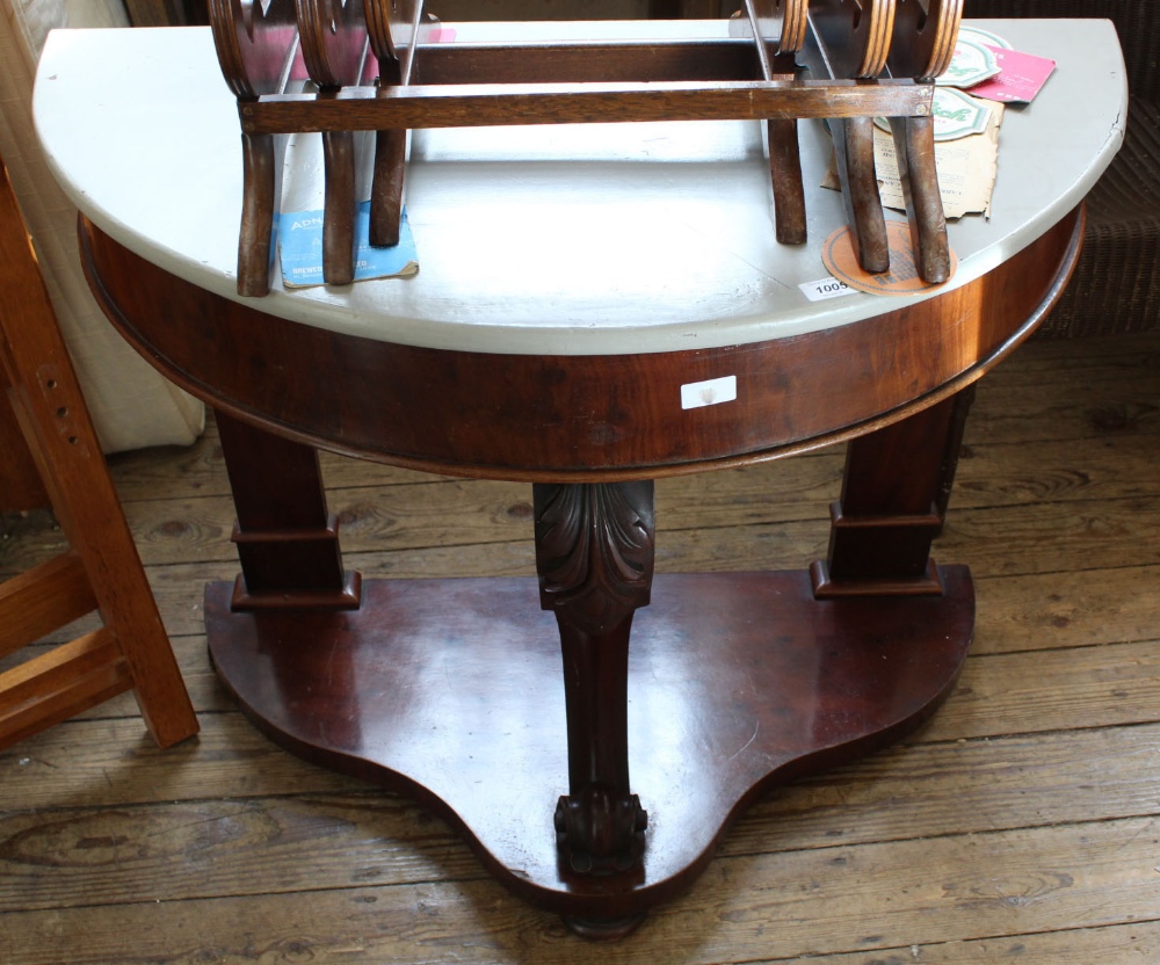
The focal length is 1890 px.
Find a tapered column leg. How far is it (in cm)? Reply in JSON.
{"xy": [597, 655], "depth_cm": 187.1}
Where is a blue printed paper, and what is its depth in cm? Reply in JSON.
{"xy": [365, 254], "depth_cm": 154.9}
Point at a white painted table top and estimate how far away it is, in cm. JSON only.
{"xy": [546, 198], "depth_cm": 162.3}
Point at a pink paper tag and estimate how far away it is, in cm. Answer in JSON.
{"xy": [1015, 77], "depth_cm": 180.3}
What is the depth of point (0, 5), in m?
2.28
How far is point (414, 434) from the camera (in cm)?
153.2
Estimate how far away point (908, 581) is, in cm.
239.1
